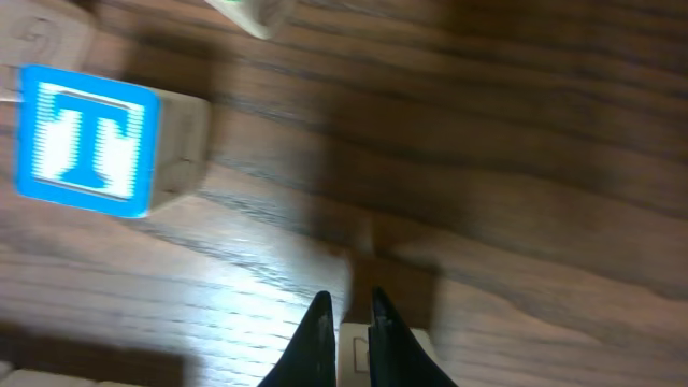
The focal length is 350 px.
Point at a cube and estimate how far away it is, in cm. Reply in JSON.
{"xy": [111, 152], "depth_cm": 7.8}
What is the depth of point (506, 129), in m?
0.106
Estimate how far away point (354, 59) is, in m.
0.103
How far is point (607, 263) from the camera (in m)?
0.112
